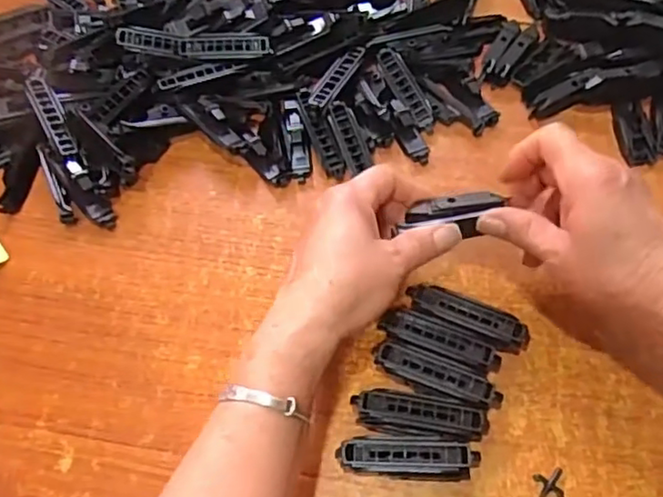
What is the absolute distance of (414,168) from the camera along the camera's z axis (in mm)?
488

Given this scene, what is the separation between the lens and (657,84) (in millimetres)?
484

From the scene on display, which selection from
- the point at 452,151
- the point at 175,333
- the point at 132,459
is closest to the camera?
the point at 132,459

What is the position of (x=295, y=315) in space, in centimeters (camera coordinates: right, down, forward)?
(-1.9, 3.5, 32.6)

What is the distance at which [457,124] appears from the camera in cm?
50.3

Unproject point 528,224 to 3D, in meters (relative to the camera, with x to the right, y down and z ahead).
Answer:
(0.119, -0.014, 0.372)

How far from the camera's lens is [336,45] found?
1.710 ft

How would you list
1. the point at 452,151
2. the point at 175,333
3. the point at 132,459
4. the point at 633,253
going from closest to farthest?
the point at 633,253, the point at 132,459, the point at 175,333, the point at 452,151

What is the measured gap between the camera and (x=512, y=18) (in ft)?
1.818

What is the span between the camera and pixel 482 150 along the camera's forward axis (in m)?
0.494

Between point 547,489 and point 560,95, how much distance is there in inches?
11.53

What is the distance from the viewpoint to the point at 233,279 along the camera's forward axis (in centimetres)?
44.8

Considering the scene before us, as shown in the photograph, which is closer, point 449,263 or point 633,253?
point 633,253

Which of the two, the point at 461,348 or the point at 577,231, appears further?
the point at 461,348

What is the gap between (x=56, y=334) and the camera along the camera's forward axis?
0.437m

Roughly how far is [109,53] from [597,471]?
1.542 feet

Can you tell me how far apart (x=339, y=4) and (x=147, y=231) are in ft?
0.834

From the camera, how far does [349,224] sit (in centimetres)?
35.6

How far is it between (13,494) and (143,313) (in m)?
0.136

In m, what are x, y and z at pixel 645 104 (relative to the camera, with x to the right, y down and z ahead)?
(0.253, -0.116, 0.499)

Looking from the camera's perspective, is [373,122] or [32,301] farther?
[373,122]

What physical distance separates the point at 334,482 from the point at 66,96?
363 millimetres

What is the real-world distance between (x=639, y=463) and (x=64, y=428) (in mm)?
360
